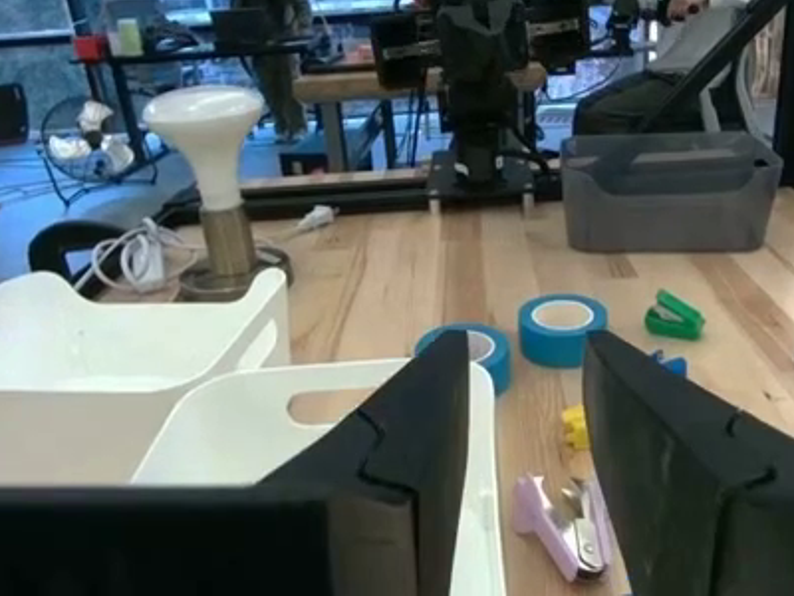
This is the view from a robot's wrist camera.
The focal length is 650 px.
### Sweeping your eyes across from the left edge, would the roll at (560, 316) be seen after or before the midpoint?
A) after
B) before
A

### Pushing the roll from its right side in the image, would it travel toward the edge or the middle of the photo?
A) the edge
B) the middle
B

